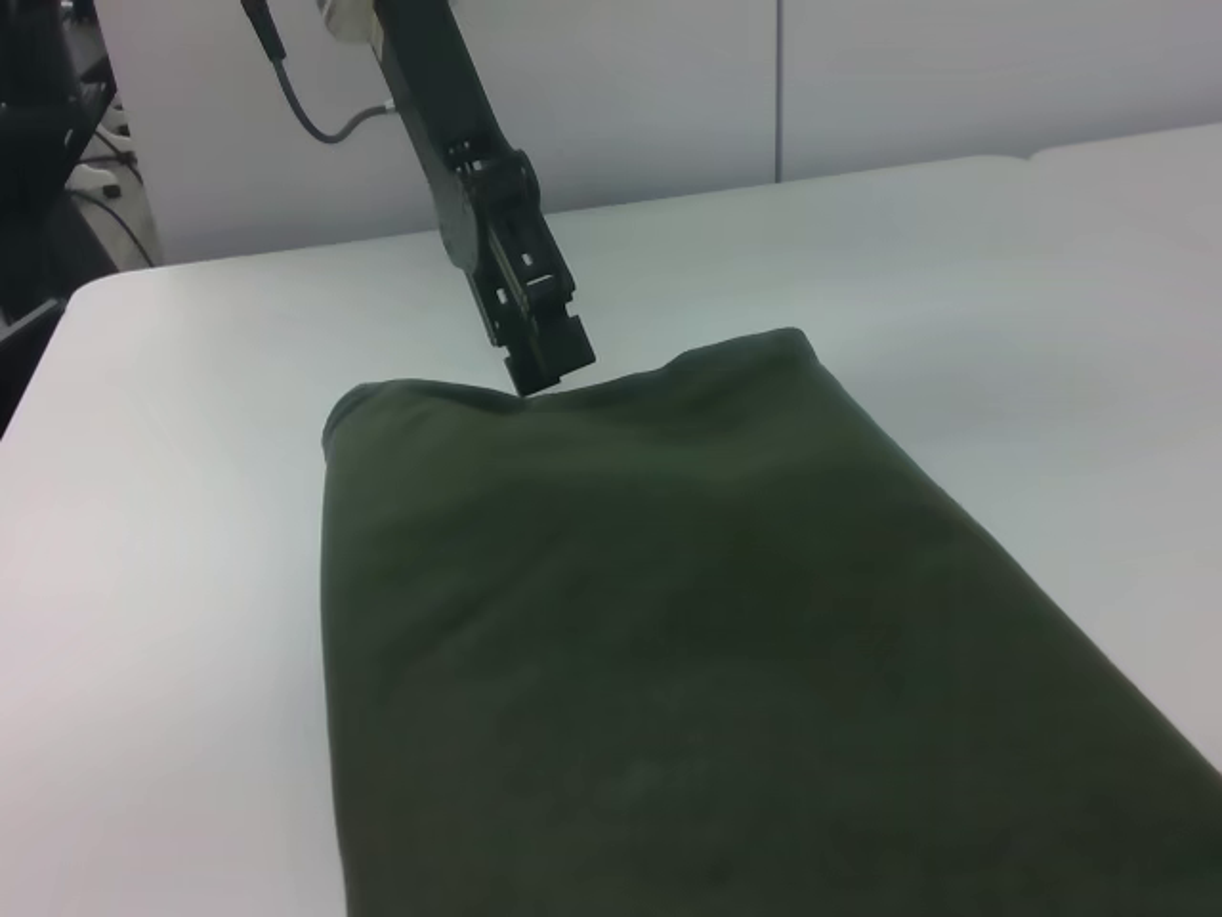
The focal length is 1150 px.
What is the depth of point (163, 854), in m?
0.297
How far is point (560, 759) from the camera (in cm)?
30.4
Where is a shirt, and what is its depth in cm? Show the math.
Location: (629, 648)
Edge pixels: (323, 622), (1074, 622)
Size in the image = 1074 - 323 = 751 px
Physical size: about 22.3 cm
Depth = focal length * physical size / size in the image = 1150 * 22.3 / 751 = 34.1 cm
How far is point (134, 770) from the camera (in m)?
0.324
